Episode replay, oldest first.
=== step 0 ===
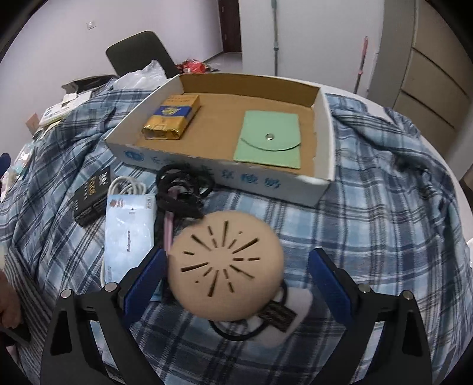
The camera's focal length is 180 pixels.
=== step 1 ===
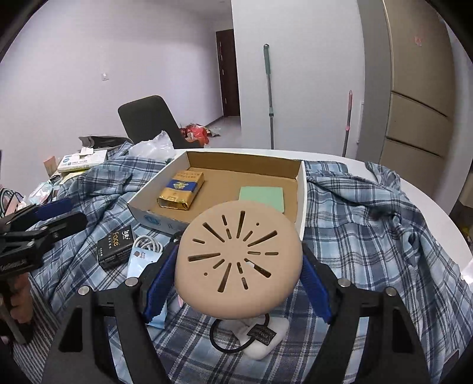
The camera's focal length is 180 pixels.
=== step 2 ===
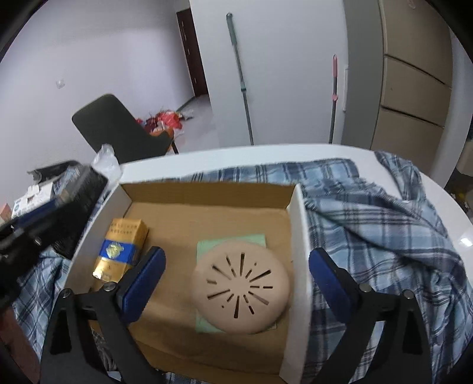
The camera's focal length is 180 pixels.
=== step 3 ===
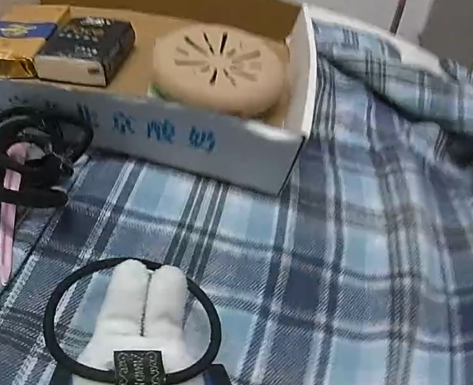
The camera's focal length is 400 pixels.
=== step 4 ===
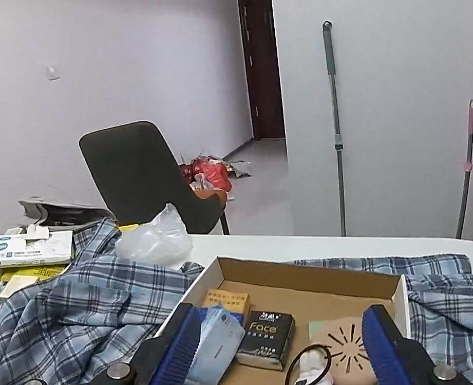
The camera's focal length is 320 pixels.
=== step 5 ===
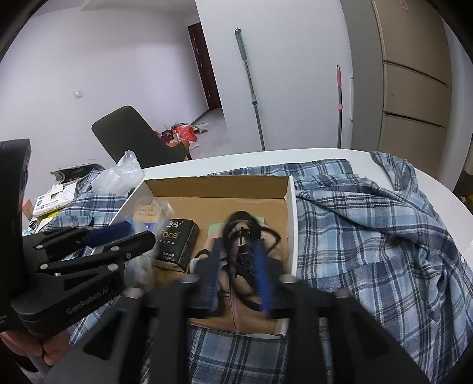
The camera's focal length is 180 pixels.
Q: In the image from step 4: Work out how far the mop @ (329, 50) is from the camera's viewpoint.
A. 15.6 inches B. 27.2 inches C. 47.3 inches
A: C.
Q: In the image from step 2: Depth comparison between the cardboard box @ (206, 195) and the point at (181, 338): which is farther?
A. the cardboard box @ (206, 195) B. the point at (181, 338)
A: A.
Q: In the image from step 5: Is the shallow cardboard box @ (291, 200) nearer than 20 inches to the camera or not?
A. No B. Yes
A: B.
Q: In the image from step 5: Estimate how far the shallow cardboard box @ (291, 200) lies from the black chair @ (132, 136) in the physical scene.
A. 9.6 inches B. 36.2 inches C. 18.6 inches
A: B.
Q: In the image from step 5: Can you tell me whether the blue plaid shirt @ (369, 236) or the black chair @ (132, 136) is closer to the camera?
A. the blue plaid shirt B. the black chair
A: A.
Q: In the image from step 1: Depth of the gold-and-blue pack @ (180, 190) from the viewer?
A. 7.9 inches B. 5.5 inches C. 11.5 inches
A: C.
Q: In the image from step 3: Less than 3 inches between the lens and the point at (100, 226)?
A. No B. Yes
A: A.
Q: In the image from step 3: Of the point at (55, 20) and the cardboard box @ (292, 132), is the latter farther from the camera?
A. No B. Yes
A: A.
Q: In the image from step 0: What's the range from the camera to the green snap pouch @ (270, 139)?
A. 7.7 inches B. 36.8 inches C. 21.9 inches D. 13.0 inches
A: A.
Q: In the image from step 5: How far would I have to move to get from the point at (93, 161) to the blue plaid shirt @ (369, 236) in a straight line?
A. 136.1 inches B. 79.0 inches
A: B.
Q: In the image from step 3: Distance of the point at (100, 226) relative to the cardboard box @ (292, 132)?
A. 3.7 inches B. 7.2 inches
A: A.
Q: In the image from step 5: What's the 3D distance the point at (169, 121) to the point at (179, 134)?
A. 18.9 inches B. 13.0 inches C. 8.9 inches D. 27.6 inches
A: D.
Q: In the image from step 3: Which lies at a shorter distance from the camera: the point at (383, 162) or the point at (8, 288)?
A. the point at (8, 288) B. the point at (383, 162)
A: A.
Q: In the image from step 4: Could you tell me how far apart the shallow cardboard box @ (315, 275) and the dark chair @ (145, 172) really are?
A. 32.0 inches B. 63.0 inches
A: A.
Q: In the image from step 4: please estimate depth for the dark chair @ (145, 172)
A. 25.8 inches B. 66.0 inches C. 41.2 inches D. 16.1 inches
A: C.
